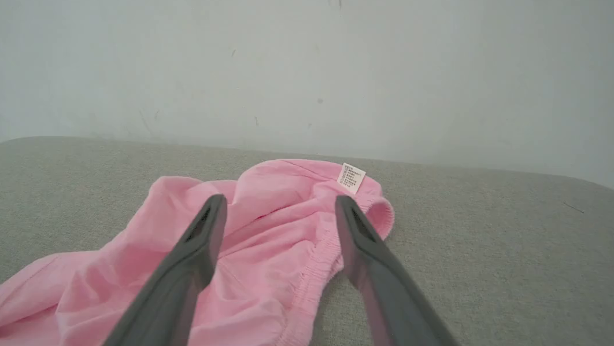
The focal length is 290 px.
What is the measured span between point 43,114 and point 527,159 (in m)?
1.06

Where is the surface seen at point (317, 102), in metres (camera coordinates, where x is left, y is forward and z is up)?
(-0.017, 0.512, 0.127)

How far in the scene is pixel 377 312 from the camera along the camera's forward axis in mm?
70

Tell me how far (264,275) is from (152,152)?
1.042 ft

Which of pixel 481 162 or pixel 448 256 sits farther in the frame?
pixel 481 162

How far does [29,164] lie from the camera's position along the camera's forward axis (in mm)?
395

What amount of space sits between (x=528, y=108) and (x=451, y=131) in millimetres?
112

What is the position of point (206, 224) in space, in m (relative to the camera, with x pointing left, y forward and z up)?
(0.032, 0.087, -0.016)

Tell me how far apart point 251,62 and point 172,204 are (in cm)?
34.3

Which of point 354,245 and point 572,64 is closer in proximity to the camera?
point 354,245

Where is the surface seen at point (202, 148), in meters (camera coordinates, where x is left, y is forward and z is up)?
(0.170, 0.447, 0.038)

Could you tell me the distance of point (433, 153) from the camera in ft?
1.76

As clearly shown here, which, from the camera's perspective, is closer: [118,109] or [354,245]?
[354,245]

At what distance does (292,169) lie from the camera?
0.32 m

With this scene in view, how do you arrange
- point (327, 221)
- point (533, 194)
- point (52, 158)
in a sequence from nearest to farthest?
point (327, 221) → point (533, 194) → point (52, 158)

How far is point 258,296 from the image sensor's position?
197 mm

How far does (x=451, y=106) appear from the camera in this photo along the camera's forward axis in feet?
1.58

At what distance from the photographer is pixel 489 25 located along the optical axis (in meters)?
0.40

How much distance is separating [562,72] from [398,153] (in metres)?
0.26

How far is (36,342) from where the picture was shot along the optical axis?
0.565 ft

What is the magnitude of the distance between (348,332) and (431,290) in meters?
0.08

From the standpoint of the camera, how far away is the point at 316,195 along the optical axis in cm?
30.2

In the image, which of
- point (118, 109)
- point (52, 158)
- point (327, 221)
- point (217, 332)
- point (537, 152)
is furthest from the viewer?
point (118, 109)
